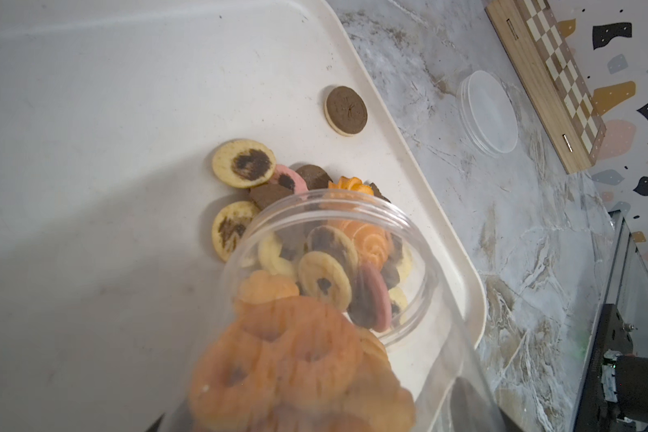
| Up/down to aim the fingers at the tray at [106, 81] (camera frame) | up |
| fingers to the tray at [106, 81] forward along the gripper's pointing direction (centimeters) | 7.3 |
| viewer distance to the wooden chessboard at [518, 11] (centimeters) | 32.7 |
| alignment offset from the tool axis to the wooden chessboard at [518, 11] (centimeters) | 21.8 right; 16.7 up |
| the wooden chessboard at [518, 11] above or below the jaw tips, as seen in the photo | above |
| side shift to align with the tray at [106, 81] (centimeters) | 10.0 left |
